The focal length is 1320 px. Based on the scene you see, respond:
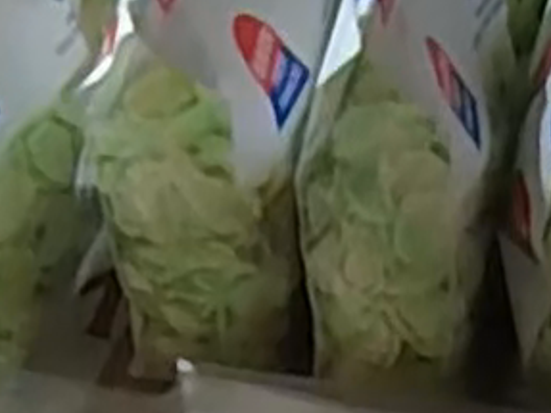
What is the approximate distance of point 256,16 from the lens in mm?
765

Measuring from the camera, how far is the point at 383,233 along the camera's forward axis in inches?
28.64

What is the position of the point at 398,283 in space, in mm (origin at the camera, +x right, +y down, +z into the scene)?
(69, 43, 745)

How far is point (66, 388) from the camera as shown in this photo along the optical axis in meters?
0.84

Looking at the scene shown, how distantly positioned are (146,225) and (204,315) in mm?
75

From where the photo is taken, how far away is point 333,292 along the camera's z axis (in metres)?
0.77

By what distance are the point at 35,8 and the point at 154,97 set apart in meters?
0.09

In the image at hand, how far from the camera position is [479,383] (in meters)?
0.81

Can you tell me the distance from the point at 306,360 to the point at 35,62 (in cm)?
24.7

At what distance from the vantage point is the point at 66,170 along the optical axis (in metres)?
0.84

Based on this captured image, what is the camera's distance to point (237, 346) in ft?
2.74

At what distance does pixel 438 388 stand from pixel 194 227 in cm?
18.0

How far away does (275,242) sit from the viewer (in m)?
0.80

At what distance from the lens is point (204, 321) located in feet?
2.68

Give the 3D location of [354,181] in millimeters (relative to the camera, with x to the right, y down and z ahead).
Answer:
(44, -14, 730)

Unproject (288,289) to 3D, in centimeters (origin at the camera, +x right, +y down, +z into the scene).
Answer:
(0.9, 5.1, 82.1)

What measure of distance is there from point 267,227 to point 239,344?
0.09 meters
